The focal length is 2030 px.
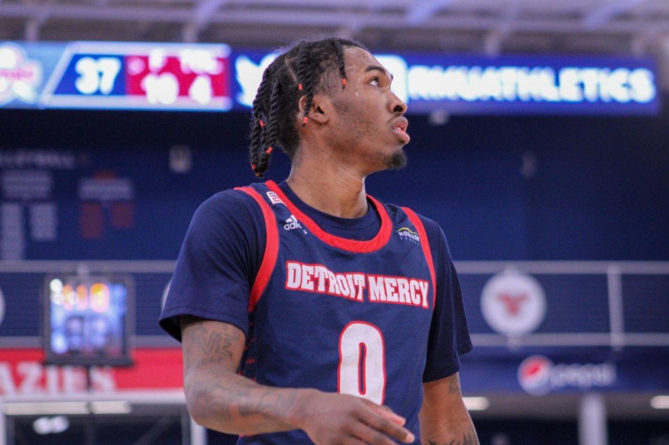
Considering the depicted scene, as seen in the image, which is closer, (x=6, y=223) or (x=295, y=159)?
(x=295, y=159)

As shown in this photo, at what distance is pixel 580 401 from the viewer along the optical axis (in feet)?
69.4

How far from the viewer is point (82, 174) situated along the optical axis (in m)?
22.3

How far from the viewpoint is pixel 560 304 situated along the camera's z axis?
21922 millimetres

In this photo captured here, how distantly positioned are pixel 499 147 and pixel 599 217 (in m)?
1.50

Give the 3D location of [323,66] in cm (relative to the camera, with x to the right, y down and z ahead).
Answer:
(-2, -35, 455)

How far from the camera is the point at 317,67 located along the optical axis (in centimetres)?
455

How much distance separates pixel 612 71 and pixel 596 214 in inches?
141

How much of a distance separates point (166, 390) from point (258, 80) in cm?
325

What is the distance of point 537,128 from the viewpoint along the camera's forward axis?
24562 millimetres

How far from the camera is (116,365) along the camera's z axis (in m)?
14.1

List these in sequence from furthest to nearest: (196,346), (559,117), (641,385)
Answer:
(559,117)
(641,385)
(196,346)

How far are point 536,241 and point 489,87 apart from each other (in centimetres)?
367

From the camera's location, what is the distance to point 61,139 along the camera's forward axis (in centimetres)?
2253

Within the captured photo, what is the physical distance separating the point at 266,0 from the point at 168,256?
10.6 ft

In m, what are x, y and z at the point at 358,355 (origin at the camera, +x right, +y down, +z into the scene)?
(0.05, 0.26, 3.91)

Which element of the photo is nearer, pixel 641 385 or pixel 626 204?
pixel 641 385

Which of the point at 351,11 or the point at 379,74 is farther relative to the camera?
the point at 351,11

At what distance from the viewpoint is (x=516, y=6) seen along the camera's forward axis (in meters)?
21.9

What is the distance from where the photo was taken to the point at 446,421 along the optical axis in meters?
4.49

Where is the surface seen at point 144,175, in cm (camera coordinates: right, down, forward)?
(-213, -53, 2280)

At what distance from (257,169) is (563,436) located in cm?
2011

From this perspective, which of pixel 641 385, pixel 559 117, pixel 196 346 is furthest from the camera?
pixel 559 117
